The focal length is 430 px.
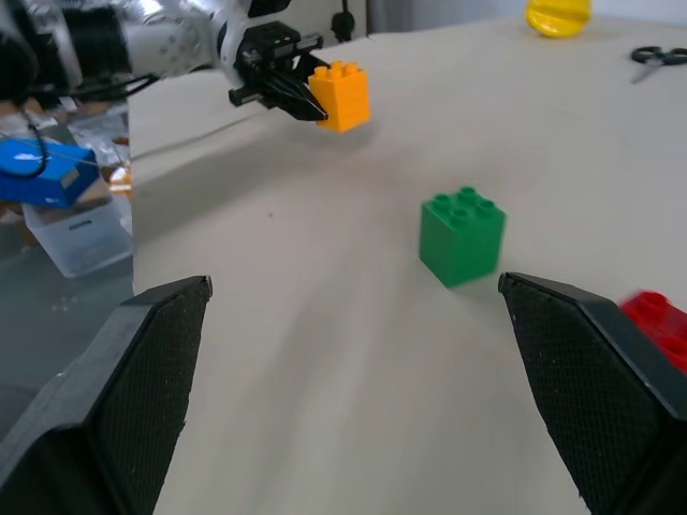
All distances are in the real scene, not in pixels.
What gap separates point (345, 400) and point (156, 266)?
15.6cm

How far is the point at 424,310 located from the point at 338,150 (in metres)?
0.20

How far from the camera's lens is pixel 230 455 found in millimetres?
163

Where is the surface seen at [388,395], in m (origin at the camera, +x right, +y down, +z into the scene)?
(0.022, 0.058, 0.178)

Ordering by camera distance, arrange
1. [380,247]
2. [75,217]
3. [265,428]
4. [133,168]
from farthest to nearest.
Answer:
[75,217] > [133,168] > [380,247] > [265,428]

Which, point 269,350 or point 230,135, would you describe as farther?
point 230,135

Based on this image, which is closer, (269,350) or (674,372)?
(674,372)

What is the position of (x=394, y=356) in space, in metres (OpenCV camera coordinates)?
(0.026, 0.045, 0.193)

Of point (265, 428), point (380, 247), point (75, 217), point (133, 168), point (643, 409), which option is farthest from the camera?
point (75, 217)

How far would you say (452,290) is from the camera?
0.735 ft

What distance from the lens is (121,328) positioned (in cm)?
7.0

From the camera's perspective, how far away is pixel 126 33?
1.015ft

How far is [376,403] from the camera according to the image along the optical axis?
17.6cm

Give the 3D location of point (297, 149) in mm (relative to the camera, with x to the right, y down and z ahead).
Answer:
(-34, -95, 373)

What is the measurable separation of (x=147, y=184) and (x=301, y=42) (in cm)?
17.3

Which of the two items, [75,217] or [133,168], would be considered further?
[75,217]

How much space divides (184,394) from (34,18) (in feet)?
1.04

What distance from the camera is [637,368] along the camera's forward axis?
6.1 cm

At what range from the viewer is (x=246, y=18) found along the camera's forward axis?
34.0 cm

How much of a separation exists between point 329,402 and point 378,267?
89 mm

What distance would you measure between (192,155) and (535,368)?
368 mm

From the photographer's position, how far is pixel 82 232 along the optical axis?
1.29 meters

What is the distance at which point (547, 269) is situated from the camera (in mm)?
233
